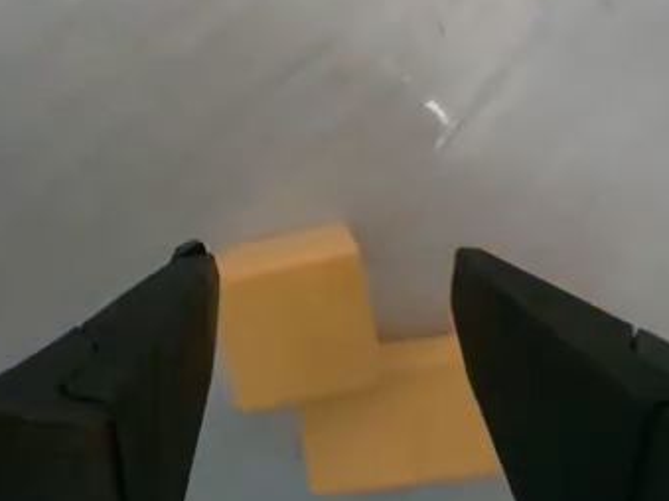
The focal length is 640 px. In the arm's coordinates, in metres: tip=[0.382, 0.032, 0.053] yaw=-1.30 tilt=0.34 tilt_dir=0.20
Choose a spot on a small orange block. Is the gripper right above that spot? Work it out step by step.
Small orange block: at (295, 312)
Spot straight below the gripper: (331, 261)
Gap right in the image ≈ -0.007 m
Gap up in the image ≈ -0.010 m
Image right, in the arm's axes = (cos(yaw), sin(yaw)) = (cos(-1.30), sin(-1.30)) = (0.267, -0.964)
Image up, in the arm's axes = (-sin(yaw), cos(yaw)) = (0.964, 0.267)
Move = gap right × image right + gap up × image up = -0.007 × (0.267, -0.964) + (-0.010) × (0.964, 0.267) = (-0.012, 0.004) m
Target = tip + move = (0.382, 0.032) + (-0.012, 0.004) = (0.370, 0.036) m
Distance to move = √((-0.012)² + 0.004²) = 0.013 m
Lined up (within 0.02 m)? 0.013 < 0.02, so yes
